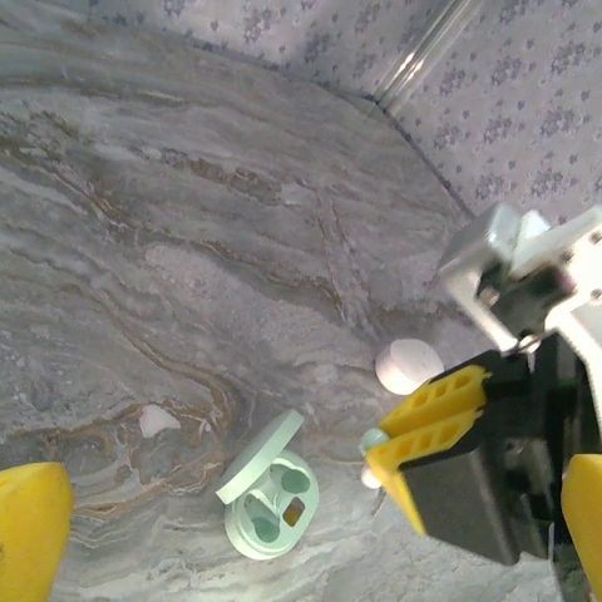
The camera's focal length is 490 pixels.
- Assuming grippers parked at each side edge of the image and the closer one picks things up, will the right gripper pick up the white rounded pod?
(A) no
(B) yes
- B
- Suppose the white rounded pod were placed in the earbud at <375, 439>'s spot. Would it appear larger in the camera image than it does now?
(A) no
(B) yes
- B
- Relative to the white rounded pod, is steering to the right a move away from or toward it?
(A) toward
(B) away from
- A
